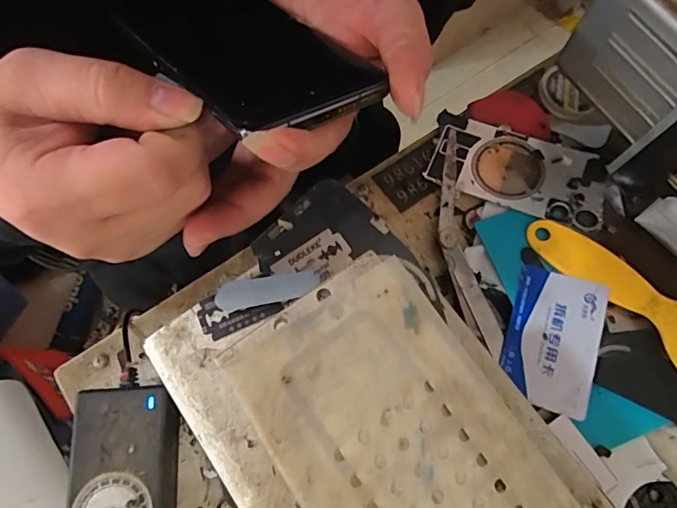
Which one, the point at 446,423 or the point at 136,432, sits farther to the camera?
the point at 136,432

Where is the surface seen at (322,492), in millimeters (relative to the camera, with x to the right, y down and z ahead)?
(-6, 82, 162)

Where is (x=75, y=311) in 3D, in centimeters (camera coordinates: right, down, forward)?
(-69.3, 15.1, 125.3)

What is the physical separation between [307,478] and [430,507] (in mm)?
43

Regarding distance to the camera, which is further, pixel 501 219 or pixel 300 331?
pixel 501 219

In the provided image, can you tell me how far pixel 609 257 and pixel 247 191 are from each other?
0.781ft

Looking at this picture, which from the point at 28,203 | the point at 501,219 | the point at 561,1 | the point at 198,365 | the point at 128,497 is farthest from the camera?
the point at 561,1

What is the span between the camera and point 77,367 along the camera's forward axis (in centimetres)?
29.3

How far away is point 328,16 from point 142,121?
0.10 metres

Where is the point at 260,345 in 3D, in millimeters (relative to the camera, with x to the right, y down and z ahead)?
(-29, 34, 177)

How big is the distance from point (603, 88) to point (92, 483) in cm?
37.4

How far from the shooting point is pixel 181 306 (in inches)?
12.22

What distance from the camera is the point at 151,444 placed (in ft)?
0.84

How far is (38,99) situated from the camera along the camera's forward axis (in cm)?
16.8

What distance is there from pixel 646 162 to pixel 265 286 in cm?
27.3

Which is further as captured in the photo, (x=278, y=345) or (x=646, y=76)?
(x=646, y=76)

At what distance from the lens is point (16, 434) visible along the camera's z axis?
28.56 inches

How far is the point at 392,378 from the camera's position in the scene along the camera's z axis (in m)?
0.17

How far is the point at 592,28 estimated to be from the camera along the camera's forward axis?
278mm

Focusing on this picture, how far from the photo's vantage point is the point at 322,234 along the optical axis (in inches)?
9.56

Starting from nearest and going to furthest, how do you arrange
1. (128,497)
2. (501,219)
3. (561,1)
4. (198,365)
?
(198,365)
(128,497)
(501,219)
(561,1)

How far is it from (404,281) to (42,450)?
0.78 meters

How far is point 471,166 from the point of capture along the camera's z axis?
34.3 cm
